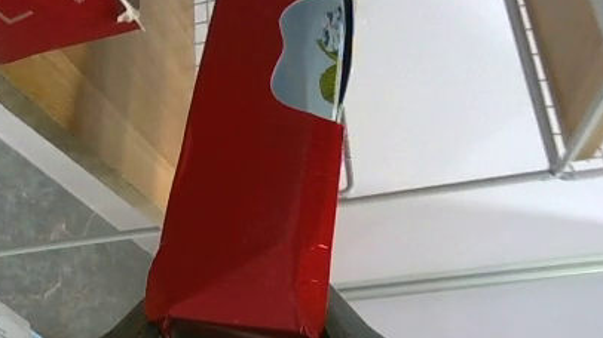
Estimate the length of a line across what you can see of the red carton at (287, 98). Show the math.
True size ≈ 3.4 cm
Opposite edges: (196, 88), (341, 104)
Apparent size = √((341 − 196)² + (104 − 88)²) = 146 px
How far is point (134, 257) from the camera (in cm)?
80.2
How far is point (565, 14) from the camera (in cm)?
20.8
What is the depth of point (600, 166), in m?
0.226
